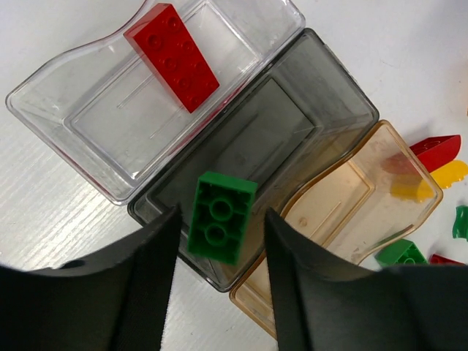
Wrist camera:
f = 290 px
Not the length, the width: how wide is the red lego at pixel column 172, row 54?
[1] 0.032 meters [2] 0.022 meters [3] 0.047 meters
[1] 0.032 meters
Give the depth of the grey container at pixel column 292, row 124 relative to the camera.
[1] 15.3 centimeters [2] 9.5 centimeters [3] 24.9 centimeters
[3] 24.9 centimeters
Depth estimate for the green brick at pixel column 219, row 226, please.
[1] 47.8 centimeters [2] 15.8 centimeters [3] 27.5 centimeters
[2] 15.8 centimeters
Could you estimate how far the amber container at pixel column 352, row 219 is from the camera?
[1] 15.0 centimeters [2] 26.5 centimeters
[2] 26.5 centimeters
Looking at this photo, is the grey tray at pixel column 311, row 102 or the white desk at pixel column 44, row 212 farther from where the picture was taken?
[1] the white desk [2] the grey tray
[2] the grey tray
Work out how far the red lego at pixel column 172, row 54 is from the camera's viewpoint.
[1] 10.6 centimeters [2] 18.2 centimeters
[2] 18.2 centimeters
